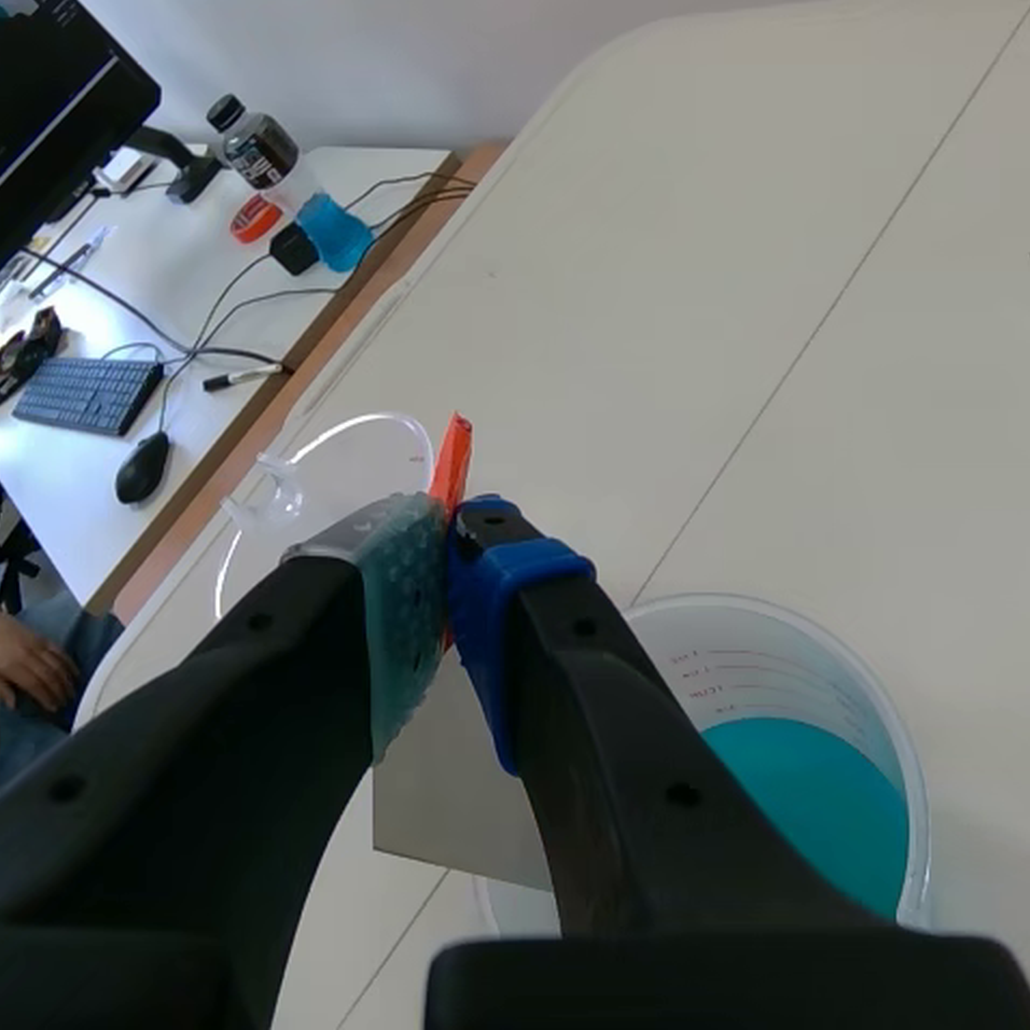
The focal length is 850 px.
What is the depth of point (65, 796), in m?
0.07
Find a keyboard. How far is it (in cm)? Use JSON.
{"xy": [93, 395], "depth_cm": 122.4}
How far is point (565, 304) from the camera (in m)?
0.42
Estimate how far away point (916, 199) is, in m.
0.34
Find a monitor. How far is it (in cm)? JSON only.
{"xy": [46, 98], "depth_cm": 119.5}
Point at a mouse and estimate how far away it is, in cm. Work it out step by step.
Location: (141, 475)
Edges: (123, 500), (166, 435)
Size in pixels = sqrt((166 - 123)**2 + (500 - 435)**2) = 78 px
Real size ~ 9.3 cm
Depth = focal length * real size / size in pixels = 850 * 9.3 / 78 = 101.3 cm
